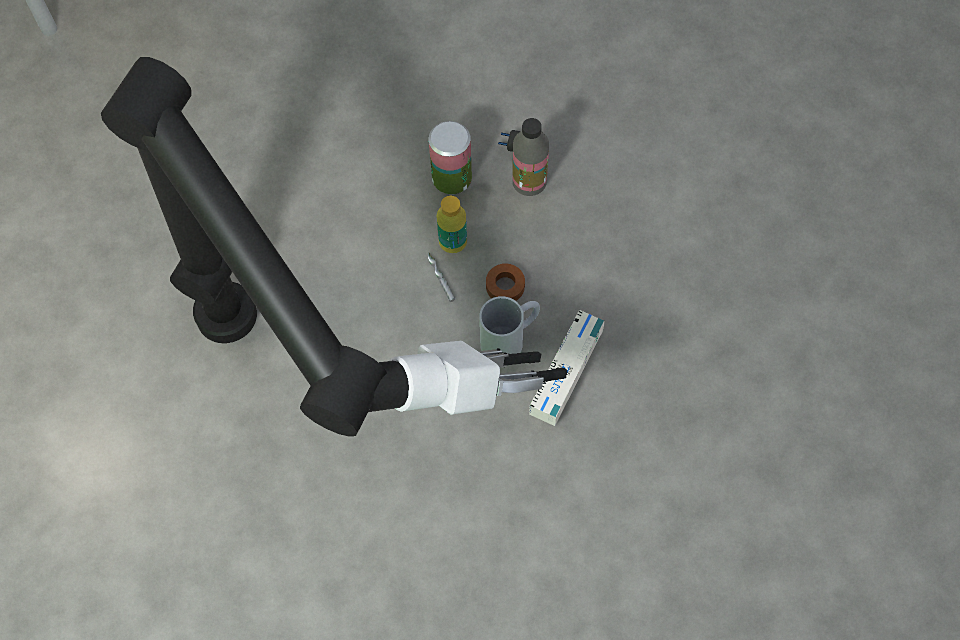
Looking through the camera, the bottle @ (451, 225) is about 1.9 metres away.
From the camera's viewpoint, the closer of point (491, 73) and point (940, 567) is point (940, 567).
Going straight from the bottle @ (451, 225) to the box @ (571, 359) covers 0.3 metres.
